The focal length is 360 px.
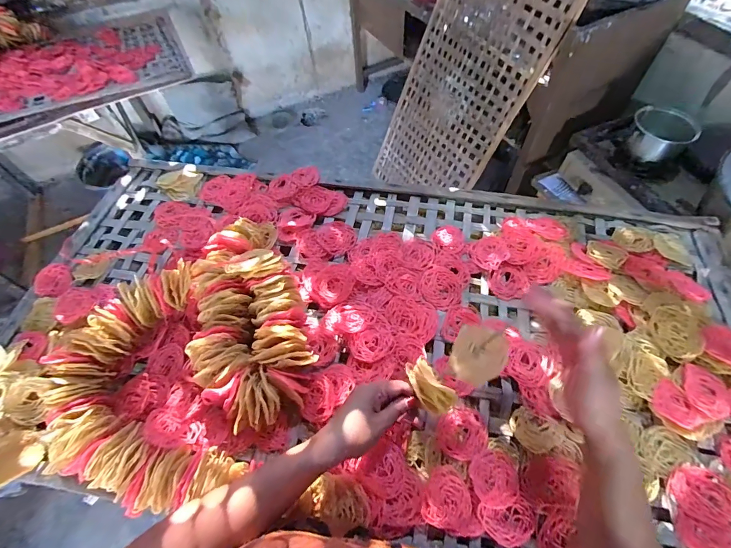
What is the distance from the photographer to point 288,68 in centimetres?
210.7

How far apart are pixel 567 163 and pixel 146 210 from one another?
4.320 ft

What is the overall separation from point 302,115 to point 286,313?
210.1cm

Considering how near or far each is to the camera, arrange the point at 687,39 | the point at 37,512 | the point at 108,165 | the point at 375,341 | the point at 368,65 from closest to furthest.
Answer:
1. the point at 375,341
2. the point at 37,512
3. the point at 687,39
4. the point at 108,165
5. the point at 368,65

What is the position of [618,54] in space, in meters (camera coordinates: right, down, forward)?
(0.819, -0.711, 1.152)

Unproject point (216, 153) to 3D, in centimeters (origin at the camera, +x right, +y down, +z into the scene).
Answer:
(-87.5, -71.2, 209.5)

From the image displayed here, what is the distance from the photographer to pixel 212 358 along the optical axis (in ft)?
1.554

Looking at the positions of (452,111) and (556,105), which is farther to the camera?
(452,111)

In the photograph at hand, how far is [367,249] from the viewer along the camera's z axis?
62.2 cm

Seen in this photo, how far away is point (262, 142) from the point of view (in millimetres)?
2232

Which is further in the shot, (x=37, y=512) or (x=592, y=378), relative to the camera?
(x=37, y=512)

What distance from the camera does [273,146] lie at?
221.6cm

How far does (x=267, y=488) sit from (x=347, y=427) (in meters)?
0.099

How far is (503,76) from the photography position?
1.278m

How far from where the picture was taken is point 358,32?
2.084 meters

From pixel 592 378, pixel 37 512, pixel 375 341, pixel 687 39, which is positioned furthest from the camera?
pixel 687 39

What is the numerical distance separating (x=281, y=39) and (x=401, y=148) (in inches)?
37.17

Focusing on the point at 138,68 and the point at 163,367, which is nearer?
the point at 163,367

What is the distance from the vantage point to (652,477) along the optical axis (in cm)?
43.9

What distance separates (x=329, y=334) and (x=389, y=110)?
1.982 m

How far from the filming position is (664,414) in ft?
1.512

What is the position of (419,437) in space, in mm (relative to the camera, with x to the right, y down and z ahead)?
(72, 220, 477)

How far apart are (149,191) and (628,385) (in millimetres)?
907
